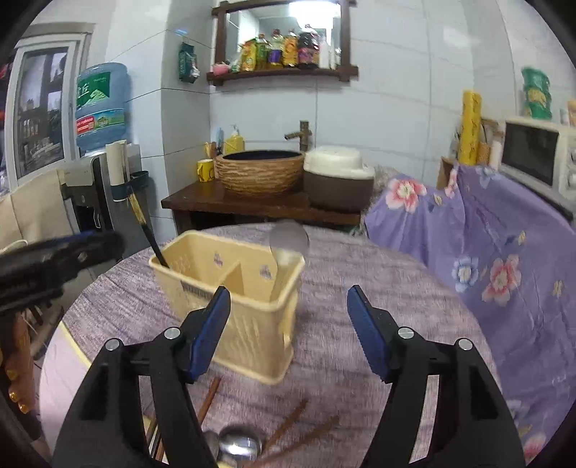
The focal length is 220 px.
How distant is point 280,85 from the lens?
938 millimetres

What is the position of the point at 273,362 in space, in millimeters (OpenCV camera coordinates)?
(-15, 133, 198)

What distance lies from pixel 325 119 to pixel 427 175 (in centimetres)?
61.5

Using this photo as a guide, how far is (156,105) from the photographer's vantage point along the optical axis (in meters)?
0.693

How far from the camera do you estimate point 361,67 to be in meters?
0.819

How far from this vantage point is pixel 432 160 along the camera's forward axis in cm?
94.9

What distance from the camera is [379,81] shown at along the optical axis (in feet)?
2.732

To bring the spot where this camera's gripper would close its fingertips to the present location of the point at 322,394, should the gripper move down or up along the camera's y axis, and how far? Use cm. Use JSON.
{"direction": "down", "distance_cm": 15.5}

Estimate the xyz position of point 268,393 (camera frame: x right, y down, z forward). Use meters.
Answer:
(-0.024, 0.190, 0.211)

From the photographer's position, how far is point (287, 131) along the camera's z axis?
1.046 m

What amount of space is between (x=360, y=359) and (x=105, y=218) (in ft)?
3.198

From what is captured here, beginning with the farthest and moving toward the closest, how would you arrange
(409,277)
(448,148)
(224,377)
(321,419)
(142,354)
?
(448,148), (409,277), (224,377), (321,419), (142,354)

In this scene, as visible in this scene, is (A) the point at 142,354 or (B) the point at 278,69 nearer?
(A) the point at 142,354

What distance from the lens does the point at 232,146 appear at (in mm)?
1055

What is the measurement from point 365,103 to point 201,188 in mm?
886

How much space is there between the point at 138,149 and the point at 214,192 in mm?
443

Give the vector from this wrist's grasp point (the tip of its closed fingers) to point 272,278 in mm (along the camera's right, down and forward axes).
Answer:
(-17, 10, 93)

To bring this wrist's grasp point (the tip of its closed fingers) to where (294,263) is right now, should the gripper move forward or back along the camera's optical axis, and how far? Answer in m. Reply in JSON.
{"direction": "forward", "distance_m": 0.067}

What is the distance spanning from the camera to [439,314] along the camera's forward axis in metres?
0.297

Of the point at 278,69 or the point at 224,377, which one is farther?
the point at 278,69

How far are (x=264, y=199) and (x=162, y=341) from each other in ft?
2.442

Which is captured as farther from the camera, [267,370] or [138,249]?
[138,249]

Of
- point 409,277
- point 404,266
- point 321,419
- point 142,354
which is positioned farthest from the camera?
point 404,266

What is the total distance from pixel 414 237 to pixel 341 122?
0.672 meters

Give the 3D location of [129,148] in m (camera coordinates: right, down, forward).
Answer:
(-0.700, -0.371, 0.739)

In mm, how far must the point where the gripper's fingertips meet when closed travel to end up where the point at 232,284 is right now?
115

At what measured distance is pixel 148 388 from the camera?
188 millimetres
